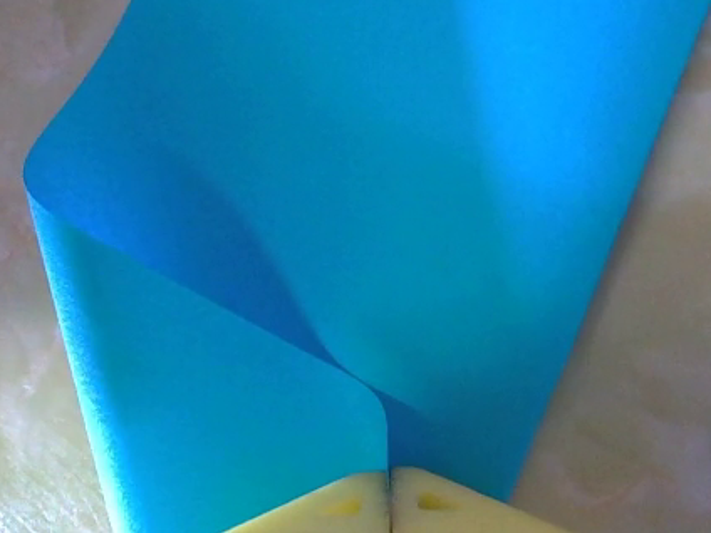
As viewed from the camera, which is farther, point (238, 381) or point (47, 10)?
point (47, 10)

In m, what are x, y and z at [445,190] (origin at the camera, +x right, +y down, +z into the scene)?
(0.013, -0.011, 0.092)

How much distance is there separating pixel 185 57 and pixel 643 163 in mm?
78

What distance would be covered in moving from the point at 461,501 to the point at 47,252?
0.095 meters

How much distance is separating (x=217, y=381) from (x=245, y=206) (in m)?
0.029

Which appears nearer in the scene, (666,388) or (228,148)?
(666,388)

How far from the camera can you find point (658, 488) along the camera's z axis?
8.1cm

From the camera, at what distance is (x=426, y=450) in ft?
0.305

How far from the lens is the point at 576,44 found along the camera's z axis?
0.083m

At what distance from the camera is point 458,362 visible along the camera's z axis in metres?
0.091

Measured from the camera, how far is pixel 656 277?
82mm

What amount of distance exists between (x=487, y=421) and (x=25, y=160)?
0.106 meters

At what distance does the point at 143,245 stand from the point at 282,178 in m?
0.031

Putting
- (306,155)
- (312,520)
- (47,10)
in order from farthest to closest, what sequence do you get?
(47,10) > (306,155) > (312,520)

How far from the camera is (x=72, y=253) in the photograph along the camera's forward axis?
0.410 ft

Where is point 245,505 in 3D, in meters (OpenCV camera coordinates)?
(-0.017, 0.038, 0.105)

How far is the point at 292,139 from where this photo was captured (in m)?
0.103

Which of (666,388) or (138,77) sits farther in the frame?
(138,77)

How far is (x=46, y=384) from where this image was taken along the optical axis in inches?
5.22

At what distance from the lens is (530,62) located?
8.6cm

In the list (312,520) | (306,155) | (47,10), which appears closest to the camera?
(312,520)

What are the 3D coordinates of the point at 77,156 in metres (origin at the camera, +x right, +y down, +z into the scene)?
(-0.053, -0.021, 0.126)

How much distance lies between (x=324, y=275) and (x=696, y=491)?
0.190 ft
